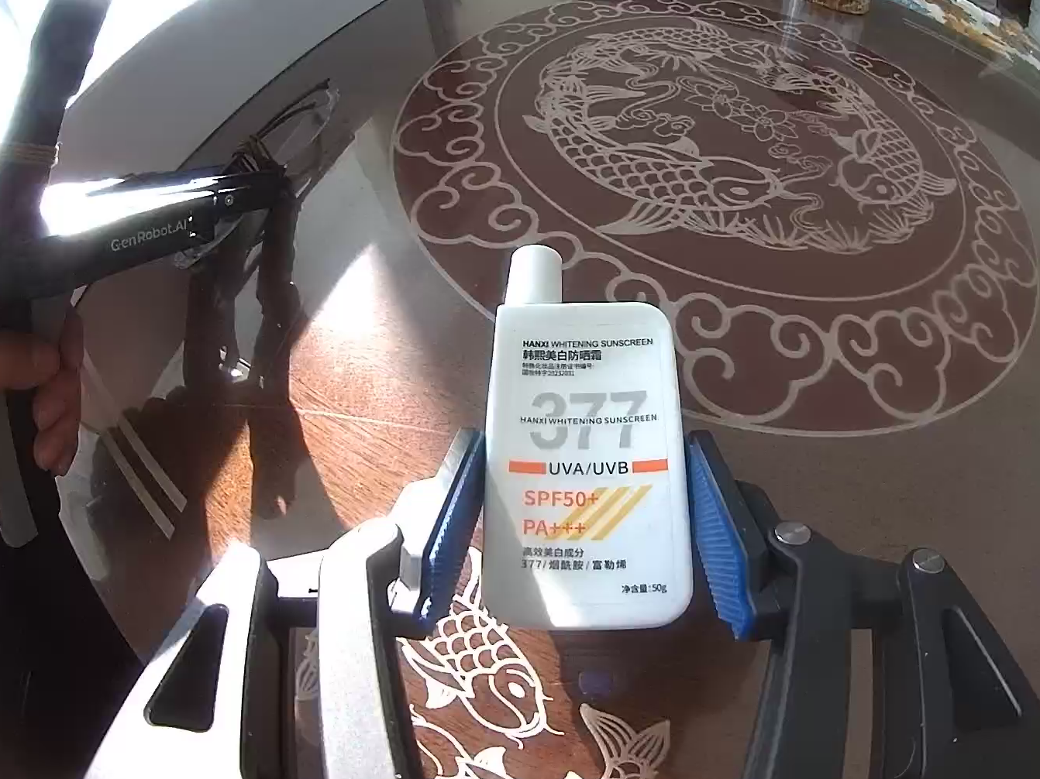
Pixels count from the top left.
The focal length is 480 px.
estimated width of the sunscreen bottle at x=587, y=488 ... 45 mm
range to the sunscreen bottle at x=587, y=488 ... 101 mm
